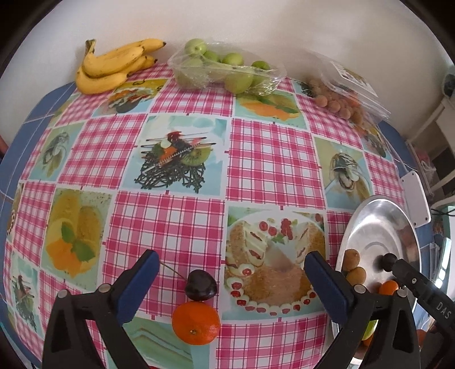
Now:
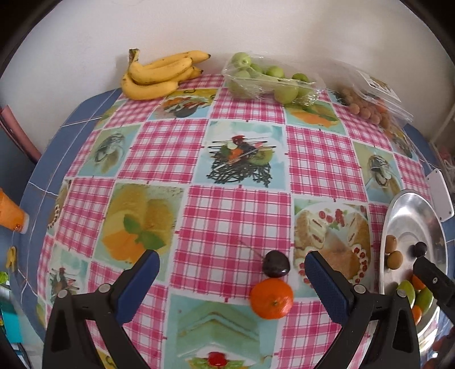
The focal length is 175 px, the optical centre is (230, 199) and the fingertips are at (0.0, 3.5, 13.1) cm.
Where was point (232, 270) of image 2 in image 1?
[157, 286]
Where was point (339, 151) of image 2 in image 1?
[294, 148]
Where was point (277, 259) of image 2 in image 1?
[201, 280]
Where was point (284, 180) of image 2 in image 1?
[219, 183]
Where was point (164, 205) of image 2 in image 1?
[93, 213]
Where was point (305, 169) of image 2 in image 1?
[247, 170]
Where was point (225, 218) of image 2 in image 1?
[148, 230]
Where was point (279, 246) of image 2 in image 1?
[207, 263]
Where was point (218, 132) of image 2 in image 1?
[154, 129]
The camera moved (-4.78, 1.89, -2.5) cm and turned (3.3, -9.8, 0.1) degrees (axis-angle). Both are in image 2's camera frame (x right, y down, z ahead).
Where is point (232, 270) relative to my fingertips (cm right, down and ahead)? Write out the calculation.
Match in image 1: (157, 286)
Lens distortion: too large to triangulate
Estimated depth ~ 17.2 cm
Right of the camera ~ 0.2 cm
Down from the camera ~ 7.3 cm
From the fingertips = (right, down, depth) - fingertips = (0.2, 7.3, 17.2) - (0.0, 3.5, 13.1) = (0.2, 3.8, 4.1) cm
Between the fingers? no
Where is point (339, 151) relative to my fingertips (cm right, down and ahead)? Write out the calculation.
Match in image 1: (294, 148)
Lens distortion: too large to triangulate
Estimated depth ~ 23.5 cm
Right of the camera ~ 17.5 cm
Down from the camera ~ -7.8 cm
From the fingertips = (right, down, depth) - fingertips = (17.5, -7.8, 23.5) - (0.0, 3.5, 13.1) = (17.5, -11.3, 10.4) cm
Between the fingers? no
